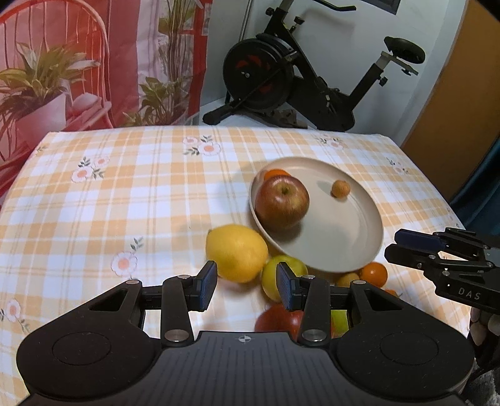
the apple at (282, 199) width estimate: 6.3 centimeters
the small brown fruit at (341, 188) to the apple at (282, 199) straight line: 13.7 centimeters
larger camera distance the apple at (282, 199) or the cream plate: The cream plate
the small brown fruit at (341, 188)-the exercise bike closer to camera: The small brown fruit
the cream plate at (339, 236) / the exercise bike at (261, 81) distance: 119.3 centimeters
